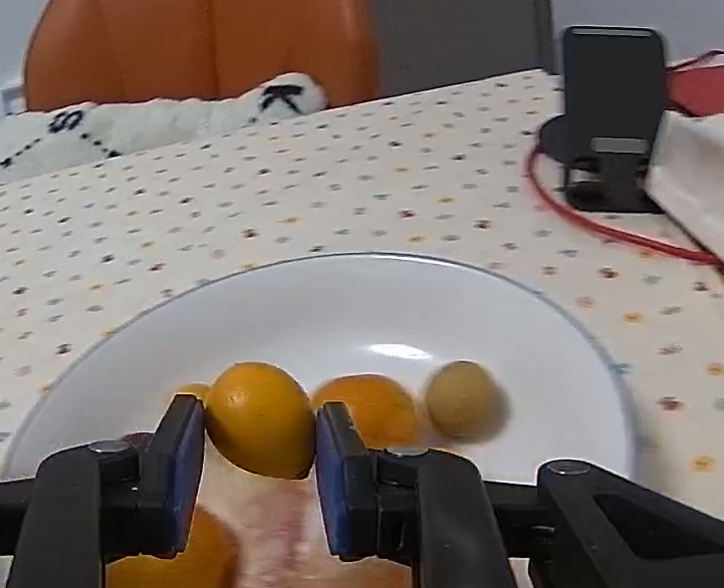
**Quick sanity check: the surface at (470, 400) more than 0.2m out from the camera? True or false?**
True

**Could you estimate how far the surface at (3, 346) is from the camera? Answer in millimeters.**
366mm

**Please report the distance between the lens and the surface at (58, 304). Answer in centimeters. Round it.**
39cm

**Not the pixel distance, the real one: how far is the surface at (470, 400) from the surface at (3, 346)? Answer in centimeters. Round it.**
25cm

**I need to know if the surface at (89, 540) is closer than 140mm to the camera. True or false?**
True

